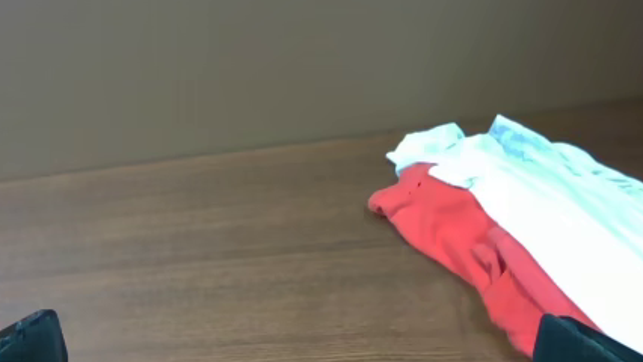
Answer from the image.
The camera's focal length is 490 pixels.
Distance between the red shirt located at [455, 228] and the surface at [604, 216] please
10.6 cm
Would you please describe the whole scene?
A brown, wood-grain surface stretches out in front of a plain greyish-beige wall. On the right lie crumpled pieces of fabric, one red and one white to pale blue, with the paler one on top. Dark gripper fingertips show at the two lower corners of the view.
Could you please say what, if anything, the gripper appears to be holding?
The gripper does not appear to be holding anything between its fingers.
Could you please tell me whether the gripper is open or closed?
It is open.
